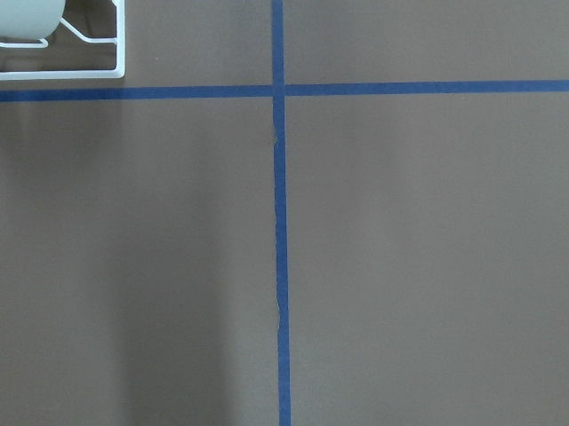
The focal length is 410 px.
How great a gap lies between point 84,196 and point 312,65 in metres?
0.223

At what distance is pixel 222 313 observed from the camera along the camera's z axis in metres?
0.346

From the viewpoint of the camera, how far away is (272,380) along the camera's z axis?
0.347 metres

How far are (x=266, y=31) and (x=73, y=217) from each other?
227mm

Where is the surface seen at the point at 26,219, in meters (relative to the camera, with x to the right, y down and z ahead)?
(-0.217, 0.007, 0.344)

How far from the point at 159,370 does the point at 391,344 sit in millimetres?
197

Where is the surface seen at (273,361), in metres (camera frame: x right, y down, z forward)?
(-0.010, 0.127, 0.347)

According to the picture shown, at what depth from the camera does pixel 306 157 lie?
349 mm

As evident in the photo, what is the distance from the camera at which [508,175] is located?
35.3cm

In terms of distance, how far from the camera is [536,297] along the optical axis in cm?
35.2

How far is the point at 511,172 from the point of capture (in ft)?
1.158

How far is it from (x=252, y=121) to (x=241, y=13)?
0.092 m

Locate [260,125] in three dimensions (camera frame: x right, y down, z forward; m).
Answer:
(-0.021, -0.073, 0.349)

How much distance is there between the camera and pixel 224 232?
34.7 centimetres

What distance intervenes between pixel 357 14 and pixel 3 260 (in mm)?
365

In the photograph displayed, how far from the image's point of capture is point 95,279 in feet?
1.130

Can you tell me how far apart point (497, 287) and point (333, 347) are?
0.149 m

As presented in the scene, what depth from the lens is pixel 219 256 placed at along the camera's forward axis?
0.347m
